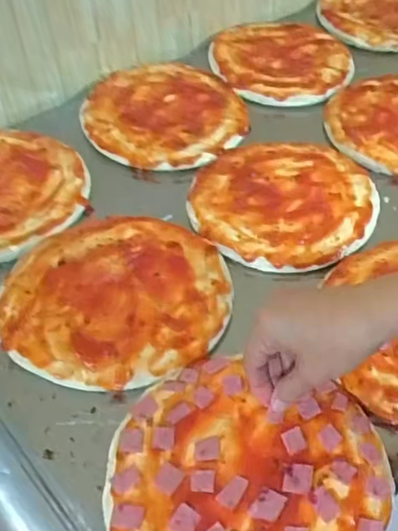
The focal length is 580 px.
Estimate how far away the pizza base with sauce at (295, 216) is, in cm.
63.1
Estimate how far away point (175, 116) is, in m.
0.735
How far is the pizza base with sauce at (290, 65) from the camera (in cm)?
84.9
